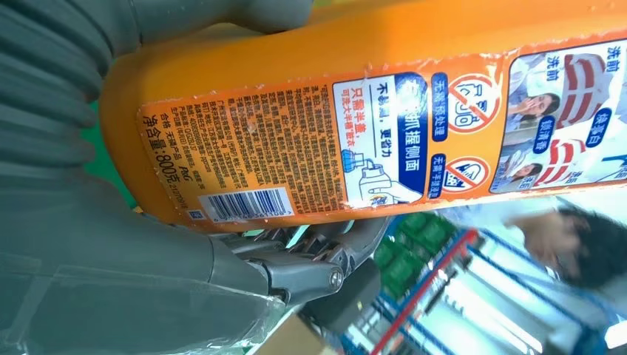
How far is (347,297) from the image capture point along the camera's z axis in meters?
0.84

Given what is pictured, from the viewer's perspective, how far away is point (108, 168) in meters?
0.27
